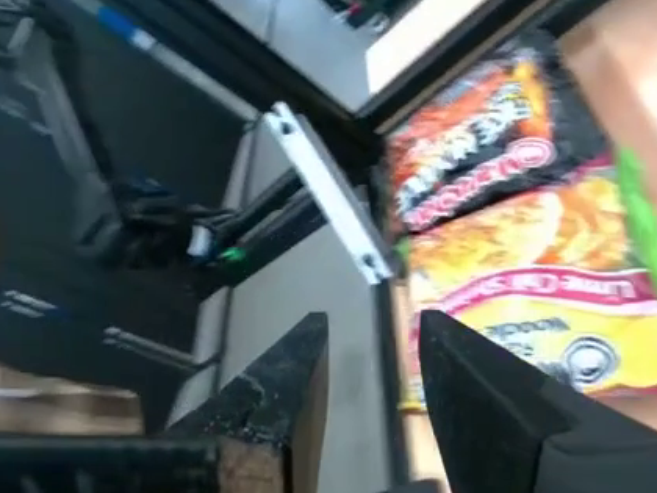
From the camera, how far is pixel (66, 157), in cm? Its depth is about 50.9cm.
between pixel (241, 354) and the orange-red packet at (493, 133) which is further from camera I'd go with pixel (241, 354).
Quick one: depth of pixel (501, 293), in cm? Looks like 24.7cm.
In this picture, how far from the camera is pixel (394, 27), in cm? It's 52.4cm away.
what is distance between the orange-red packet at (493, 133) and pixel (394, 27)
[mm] That's roughly 274mm.
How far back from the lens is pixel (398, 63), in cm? It's about 48.3cm away.
